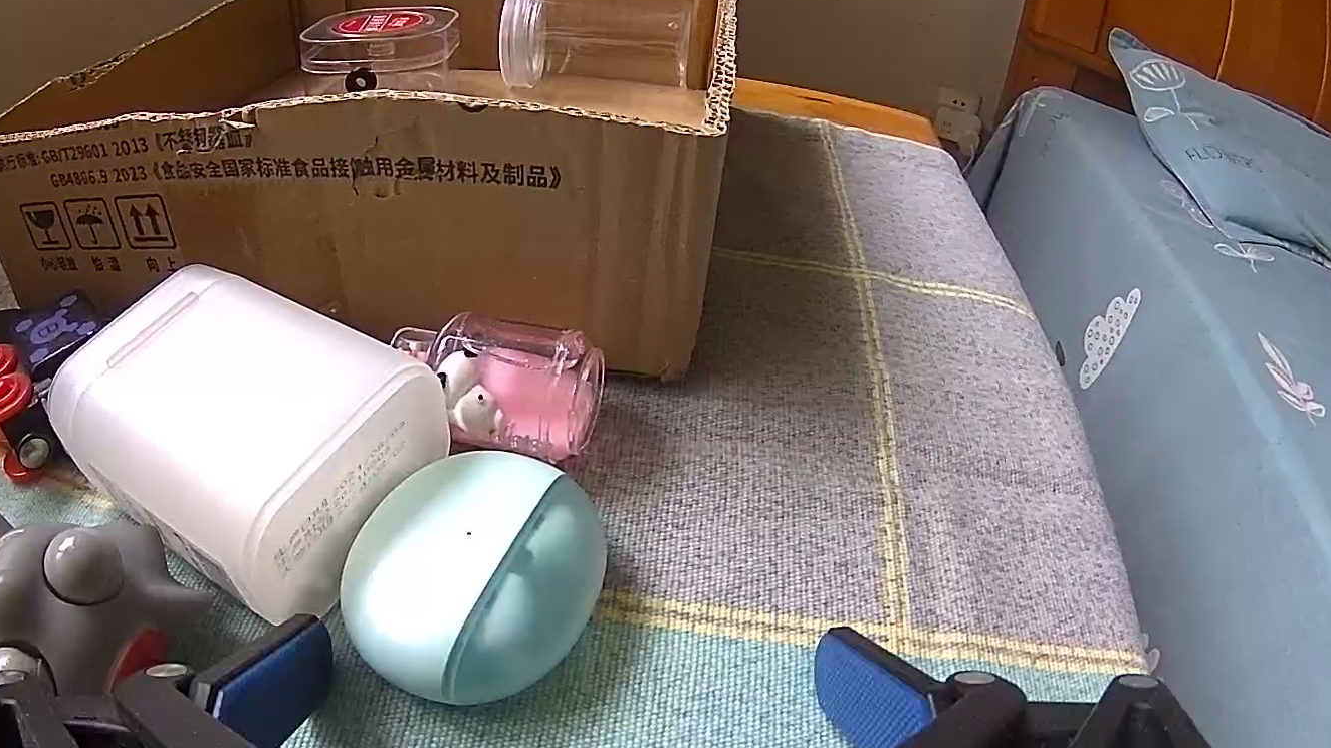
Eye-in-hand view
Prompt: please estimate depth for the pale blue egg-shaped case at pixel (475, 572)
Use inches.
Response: 5.5 in

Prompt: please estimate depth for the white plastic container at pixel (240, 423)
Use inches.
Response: 5.5 in

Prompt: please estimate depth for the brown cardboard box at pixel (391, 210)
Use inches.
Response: 7.0 in

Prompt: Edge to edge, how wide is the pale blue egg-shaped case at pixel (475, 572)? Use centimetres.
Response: 4.8 cm

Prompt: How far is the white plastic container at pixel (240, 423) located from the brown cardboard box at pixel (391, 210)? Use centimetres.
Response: 7.0 cm

